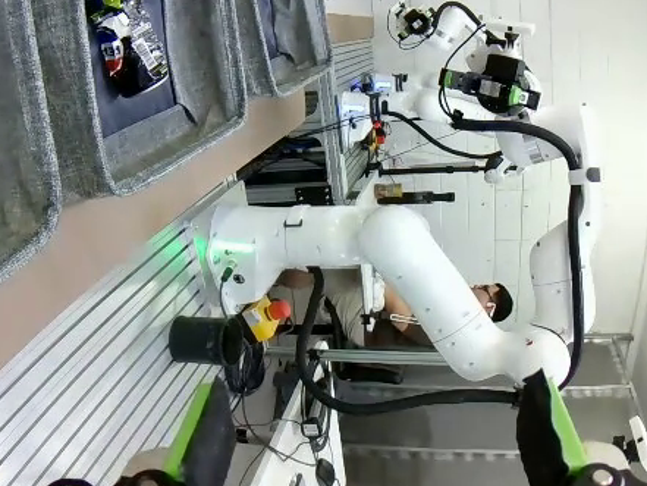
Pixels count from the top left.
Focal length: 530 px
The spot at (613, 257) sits 3.52 meters from the camera.
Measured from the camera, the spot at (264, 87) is 0.68 meters away.
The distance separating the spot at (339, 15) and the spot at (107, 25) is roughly 1.79 meters.
